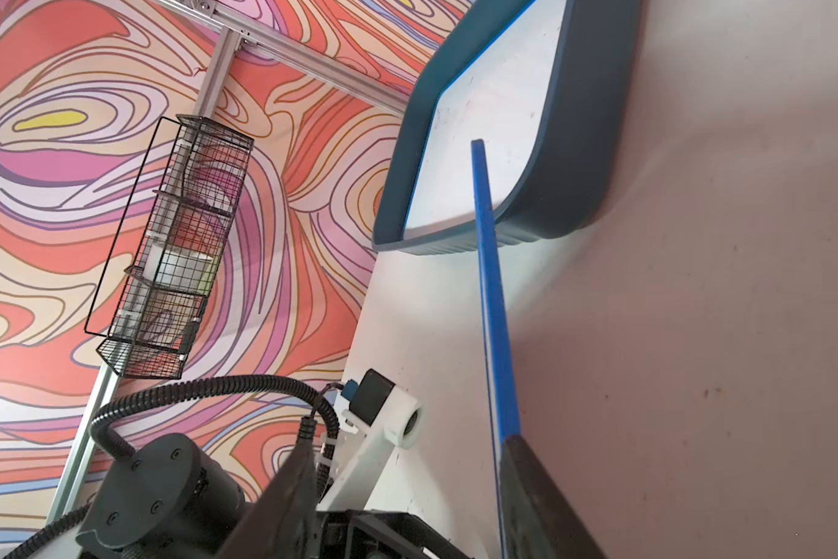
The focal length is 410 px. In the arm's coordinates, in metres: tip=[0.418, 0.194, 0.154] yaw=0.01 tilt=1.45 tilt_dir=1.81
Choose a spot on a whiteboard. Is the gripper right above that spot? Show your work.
Whiteboard: pixel (489, 107)
Going straight down, the gripper lands at: (797, 551)
Error right in the picture ≈ -0.048 m
Error up in the picture ≈ 0.363 m
Picture right, in the arm's axes = (cos(yaw), sin(yaw)) = (cos(0.01), sin(0.01)) = (1.000, 0.010)
Picture up, in the arm's axes = (-sin(yaw), cos(yaw)) = (-0.010, 1.000)
Move = error right × picture right + error up × picture up = -0.048 × (1.000, 0.010) + 0.363 × (-0.010, 1.000) = (-0.052, 0.363) m
Target = tip + move = (0.418, 0.194) + (-0.052, 0.363) = (0.366, 0.557) m
Length of the move = √((-0.052)² + 0.363²) = 0.367 m
Lined up (within 0.02 m)? 0.367 ≥ 0.02, so no
